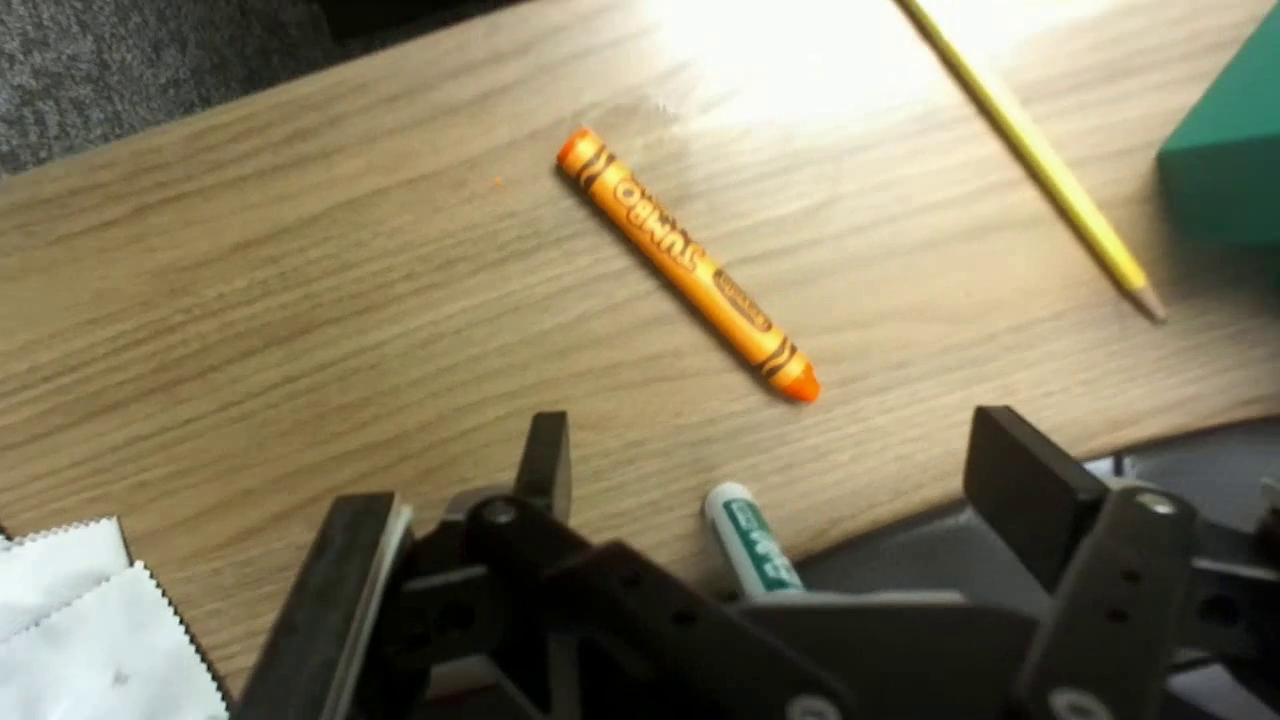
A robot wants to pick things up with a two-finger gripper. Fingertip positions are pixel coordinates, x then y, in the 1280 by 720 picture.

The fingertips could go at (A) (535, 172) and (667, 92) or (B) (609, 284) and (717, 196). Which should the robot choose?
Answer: B

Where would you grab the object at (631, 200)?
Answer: [[654, 310], [732, 234]]

